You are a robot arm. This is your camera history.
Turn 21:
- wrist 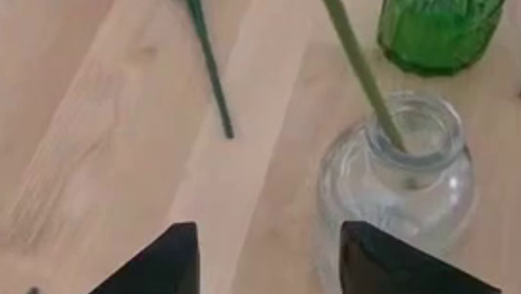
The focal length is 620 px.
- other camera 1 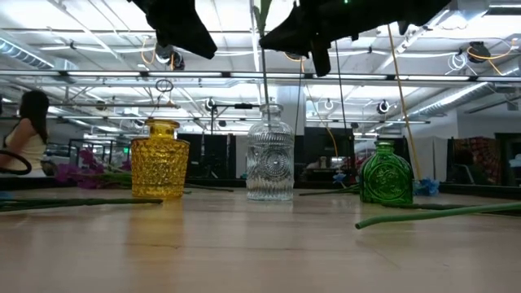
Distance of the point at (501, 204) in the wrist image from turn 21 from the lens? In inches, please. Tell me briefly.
It's about 13.4 inches away.
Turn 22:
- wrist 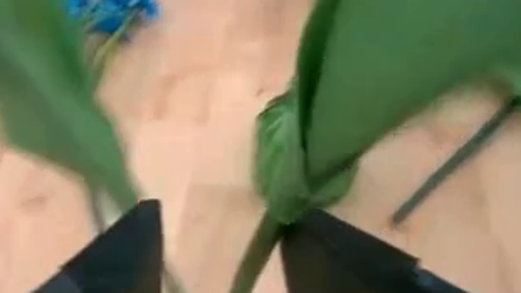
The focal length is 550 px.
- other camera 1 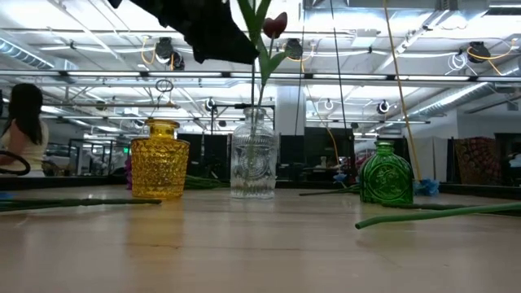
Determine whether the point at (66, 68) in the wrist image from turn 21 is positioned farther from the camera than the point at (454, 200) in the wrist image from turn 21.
yes
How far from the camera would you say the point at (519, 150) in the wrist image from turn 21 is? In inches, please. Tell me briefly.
It's 14.1 inches away.
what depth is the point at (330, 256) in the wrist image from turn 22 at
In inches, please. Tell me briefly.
Maybe 3.2 inches.
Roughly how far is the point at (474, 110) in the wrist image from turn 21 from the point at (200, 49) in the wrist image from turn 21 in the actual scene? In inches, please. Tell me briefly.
They're about 6.8 inches apart.
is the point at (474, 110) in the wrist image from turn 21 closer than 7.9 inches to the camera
no
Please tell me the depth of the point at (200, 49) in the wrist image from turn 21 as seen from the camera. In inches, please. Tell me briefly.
Somewhere near 16.1 inches.
